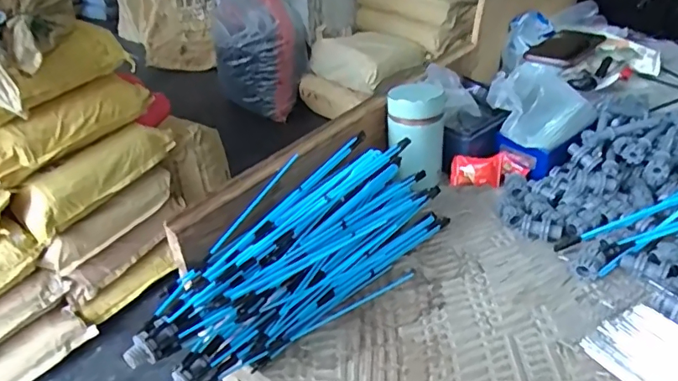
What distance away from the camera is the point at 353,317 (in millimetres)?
456

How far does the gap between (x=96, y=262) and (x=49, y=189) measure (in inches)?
9.46

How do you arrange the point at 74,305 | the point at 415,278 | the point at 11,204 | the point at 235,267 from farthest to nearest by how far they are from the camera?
the point at 74,305
the point at 11,204
the point at 415,278
the point at 235,267

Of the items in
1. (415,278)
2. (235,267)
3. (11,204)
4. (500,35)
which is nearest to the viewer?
(235,267)

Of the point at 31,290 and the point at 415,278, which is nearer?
the point at 415,278

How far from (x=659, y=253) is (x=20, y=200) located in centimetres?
129.2

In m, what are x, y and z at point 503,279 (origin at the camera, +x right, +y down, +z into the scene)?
(0.157, 0.084, 0.487)

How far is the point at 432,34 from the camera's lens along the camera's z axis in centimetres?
232.1

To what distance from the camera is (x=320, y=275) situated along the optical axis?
0.45 metres

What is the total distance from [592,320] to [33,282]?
1.28 m

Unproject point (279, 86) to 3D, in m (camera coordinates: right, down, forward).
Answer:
(-0.280, -0.494, 2.423)

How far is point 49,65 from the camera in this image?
1184 mm

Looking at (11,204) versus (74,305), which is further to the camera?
(74,305)

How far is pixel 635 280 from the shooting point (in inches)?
17.99

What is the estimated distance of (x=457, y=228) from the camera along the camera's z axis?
55.1cm

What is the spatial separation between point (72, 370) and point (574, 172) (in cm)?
131.9

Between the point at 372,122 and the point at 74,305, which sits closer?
the point at 372,122

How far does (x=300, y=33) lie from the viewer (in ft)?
7.81

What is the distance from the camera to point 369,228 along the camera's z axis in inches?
19.28

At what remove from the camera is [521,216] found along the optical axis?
0.54 m

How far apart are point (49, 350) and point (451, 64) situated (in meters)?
1.22

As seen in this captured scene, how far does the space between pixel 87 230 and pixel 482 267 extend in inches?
45.01

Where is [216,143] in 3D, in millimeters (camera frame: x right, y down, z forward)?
(-409, -156, 1716)
